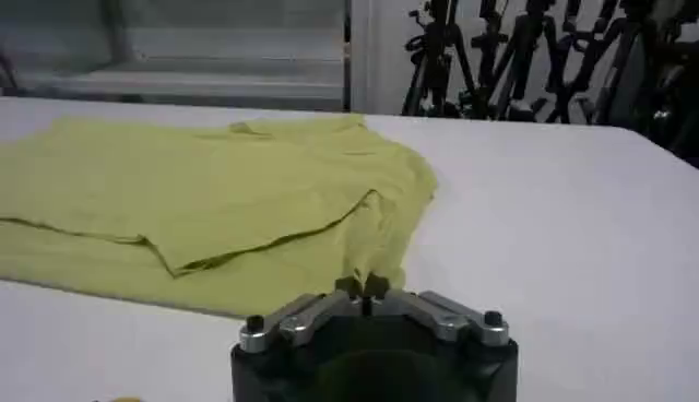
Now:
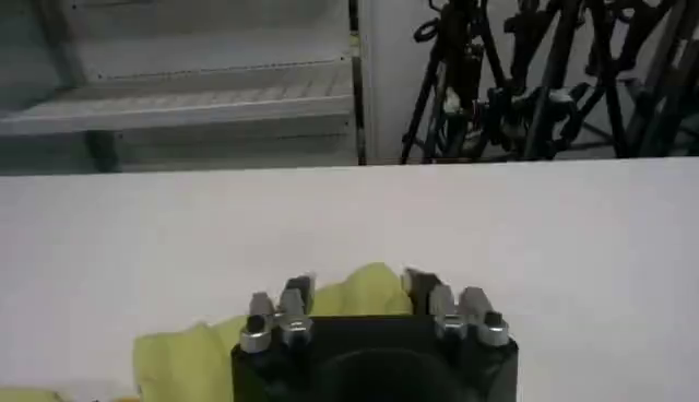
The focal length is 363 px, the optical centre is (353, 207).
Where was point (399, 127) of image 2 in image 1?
hidden
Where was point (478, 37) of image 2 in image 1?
[449, 48]
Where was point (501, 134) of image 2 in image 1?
hidden
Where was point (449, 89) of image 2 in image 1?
[429, 89]
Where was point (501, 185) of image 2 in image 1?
[408, 124]
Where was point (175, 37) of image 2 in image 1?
[208, 29]
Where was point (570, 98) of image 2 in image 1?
[530, 109]
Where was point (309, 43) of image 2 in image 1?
[319, 44]
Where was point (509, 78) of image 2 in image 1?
[477, 85]
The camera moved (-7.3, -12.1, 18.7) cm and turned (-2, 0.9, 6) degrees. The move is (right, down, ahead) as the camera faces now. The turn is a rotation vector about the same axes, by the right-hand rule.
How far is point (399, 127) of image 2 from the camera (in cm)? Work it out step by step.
Match in image 1: hidden, so can't triangulate
Depth by eye ≈ 129.2 cm
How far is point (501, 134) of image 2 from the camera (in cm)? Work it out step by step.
Match in image 1: hidden, so can't triangulate
Depth by eye ≈ 97.3 cm
